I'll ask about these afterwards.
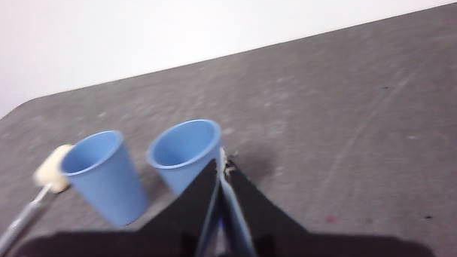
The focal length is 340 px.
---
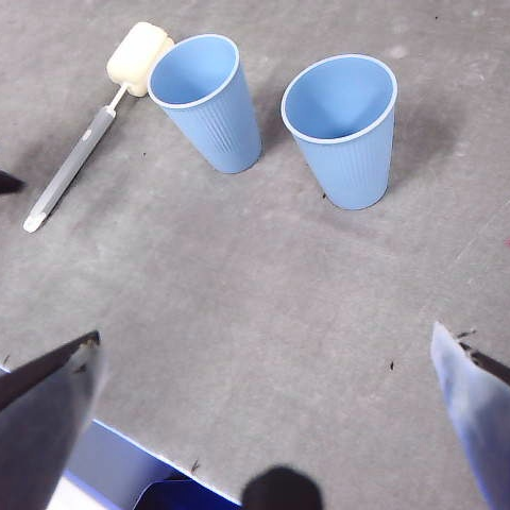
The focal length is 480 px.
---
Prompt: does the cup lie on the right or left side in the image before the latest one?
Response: left

